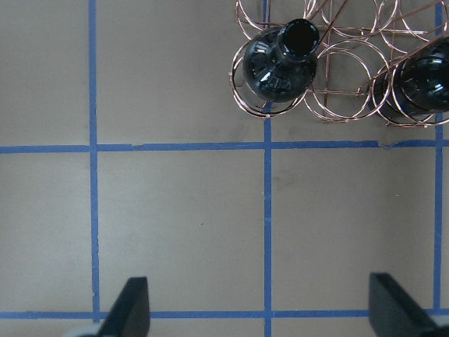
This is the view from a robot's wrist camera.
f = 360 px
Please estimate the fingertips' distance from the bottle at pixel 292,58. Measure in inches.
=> 6.1
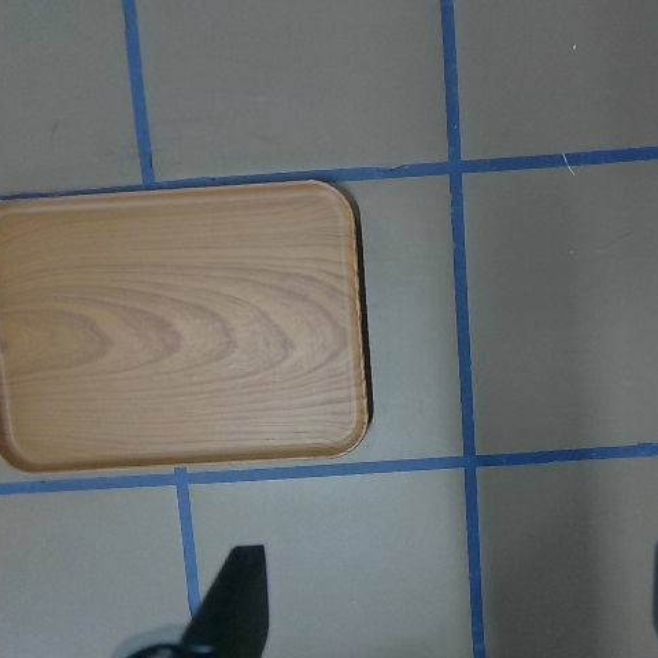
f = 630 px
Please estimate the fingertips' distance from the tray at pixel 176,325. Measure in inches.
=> 16.1
